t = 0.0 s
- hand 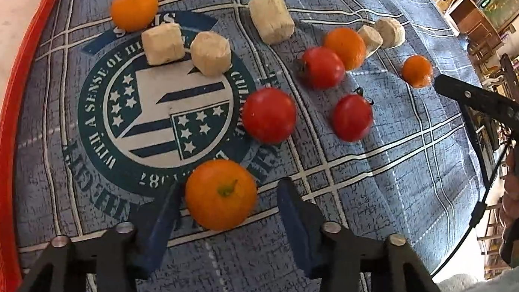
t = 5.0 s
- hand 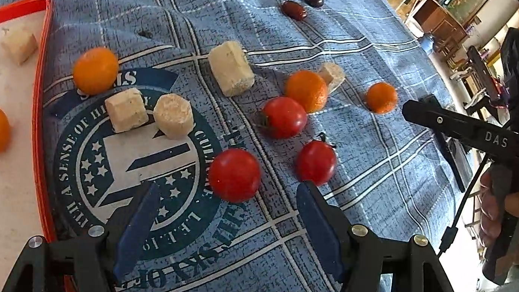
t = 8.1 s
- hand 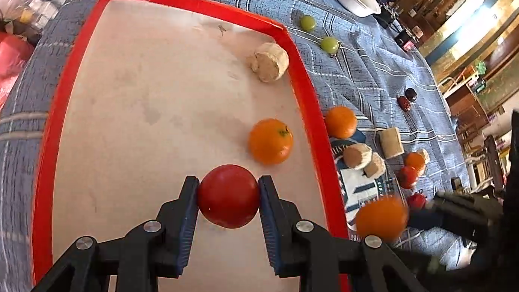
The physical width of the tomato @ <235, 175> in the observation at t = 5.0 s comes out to 3 centimeters.
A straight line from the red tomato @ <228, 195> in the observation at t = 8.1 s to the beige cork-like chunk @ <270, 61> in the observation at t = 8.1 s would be 14 centimeters long.
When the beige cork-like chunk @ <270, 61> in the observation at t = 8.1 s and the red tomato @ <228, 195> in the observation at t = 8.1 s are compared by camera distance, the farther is the beige cork-like chunk.
